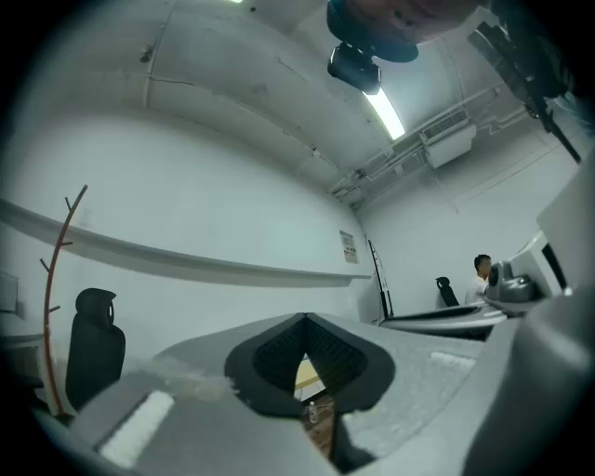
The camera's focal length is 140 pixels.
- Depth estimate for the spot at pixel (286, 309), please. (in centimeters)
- about 124.6cm
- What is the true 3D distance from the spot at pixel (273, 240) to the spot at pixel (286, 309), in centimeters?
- about 66.7cm
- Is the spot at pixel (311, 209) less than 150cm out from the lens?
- no
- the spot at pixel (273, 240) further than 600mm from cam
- yes
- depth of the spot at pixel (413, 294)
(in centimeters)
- about 176.7cm
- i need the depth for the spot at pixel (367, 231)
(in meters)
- about 2.645m
